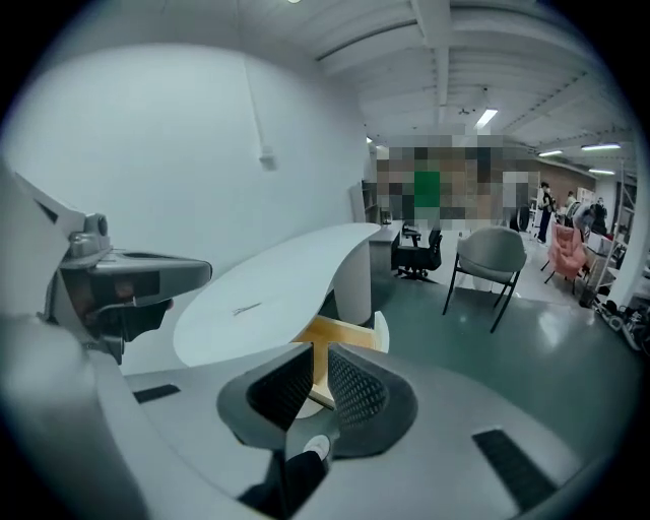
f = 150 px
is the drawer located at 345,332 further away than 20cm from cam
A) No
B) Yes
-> B) Yes
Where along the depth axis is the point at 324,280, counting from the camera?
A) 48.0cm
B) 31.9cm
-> A) 48.0cm
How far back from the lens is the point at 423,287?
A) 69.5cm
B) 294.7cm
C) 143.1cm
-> C) 143.1cm
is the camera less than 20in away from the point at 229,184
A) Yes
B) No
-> B) No
